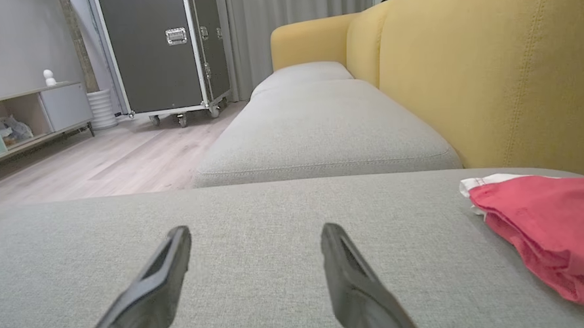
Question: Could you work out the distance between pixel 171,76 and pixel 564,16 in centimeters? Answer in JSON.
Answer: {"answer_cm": 256.3}

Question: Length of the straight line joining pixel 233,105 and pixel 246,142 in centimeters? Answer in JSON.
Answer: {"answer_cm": 288.3}

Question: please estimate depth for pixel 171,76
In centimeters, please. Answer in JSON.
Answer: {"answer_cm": 263.3}

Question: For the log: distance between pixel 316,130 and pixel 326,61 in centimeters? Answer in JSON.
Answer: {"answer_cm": 216.7}

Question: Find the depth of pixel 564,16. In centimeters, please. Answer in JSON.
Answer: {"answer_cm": 52.0}

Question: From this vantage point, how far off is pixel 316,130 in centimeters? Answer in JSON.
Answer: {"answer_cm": 76.6}

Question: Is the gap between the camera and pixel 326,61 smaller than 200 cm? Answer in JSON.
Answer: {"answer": false}

